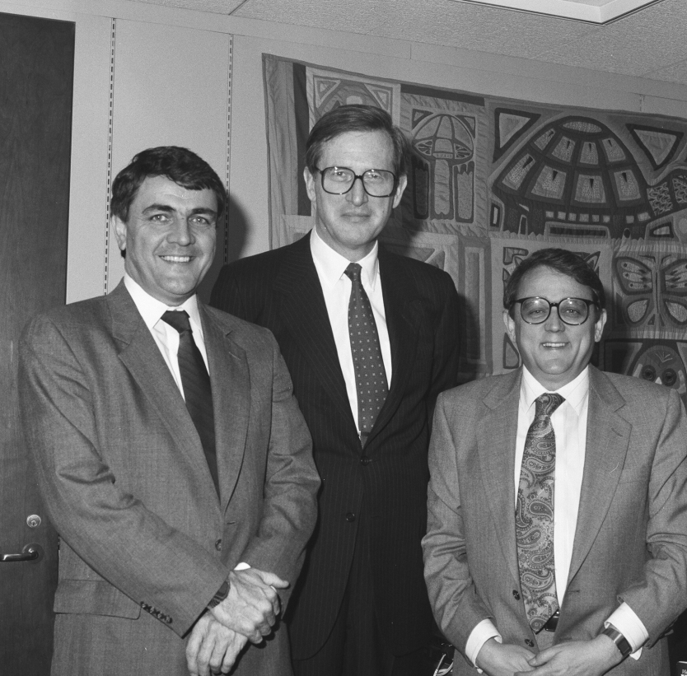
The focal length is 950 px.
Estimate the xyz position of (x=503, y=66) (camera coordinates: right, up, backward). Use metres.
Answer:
(0.68, 1.15, -4.04)

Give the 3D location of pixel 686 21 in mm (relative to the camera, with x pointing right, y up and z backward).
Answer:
(1299, 1197, -3611)

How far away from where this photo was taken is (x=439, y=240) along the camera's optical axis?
12.7 ft

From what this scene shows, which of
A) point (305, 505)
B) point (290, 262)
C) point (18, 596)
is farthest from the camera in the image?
point (18, 596)

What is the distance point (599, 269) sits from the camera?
4.19m

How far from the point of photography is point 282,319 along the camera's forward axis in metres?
2.41

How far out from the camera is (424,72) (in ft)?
12.7

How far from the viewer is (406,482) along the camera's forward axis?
2.36 metres

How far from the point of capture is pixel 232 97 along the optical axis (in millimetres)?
3539

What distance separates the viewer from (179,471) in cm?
191

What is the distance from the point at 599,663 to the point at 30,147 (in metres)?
2.43

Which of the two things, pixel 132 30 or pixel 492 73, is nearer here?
pixel 132 30

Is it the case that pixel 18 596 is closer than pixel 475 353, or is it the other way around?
pixel 18 596

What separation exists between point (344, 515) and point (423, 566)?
236 mm

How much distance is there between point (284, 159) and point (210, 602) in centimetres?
211

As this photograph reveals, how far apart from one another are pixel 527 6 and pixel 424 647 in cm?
233

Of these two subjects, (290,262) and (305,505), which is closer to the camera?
(305,505)

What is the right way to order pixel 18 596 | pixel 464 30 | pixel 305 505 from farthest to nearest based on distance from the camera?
1. pixel 464 30
2. pixel 18 596
3. pixel 305 505

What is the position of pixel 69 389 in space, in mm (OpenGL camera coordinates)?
(-541, -101, -1888)

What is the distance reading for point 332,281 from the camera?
2.46 meters

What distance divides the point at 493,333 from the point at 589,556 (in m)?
2.05

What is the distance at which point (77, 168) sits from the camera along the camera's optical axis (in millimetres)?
3306

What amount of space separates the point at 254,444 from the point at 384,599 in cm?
54
